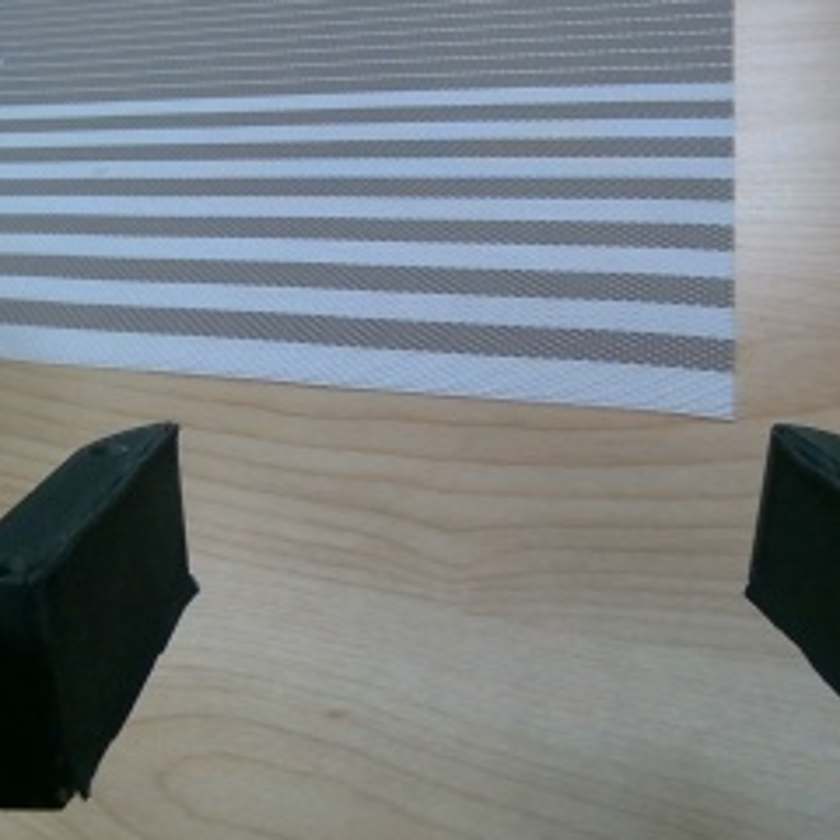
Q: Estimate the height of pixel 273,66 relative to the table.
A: about 0.0 centimeters
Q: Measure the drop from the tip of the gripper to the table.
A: about 5.6 centimeters
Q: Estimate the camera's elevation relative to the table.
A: about 14.9 centimeters
